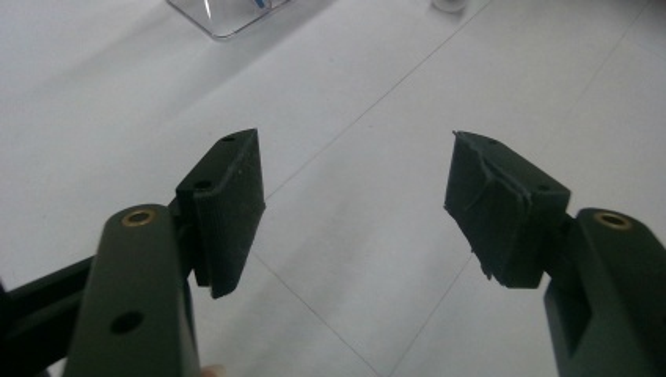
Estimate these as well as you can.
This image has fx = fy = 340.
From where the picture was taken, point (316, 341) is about 14.1 cm away.
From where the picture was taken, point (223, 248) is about 8.2 cm away.
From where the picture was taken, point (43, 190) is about 15.7 cm away.
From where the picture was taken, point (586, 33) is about 25.4 cm away.
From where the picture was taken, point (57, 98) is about 18.0 cm away.
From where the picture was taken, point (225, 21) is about 21.7 cm away.
